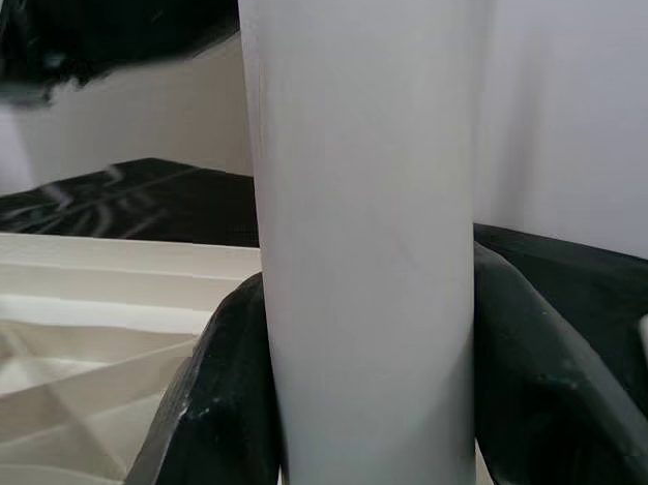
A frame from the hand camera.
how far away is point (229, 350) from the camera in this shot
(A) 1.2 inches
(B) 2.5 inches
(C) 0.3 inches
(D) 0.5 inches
B
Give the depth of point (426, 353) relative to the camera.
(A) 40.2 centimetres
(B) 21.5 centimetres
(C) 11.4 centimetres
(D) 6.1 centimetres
D
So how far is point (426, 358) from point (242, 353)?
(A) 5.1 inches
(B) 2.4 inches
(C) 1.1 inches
C
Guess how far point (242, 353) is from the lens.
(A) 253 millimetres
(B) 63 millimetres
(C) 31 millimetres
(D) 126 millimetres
B
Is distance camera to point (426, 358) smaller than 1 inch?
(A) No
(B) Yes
A
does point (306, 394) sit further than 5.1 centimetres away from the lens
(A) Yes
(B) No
A
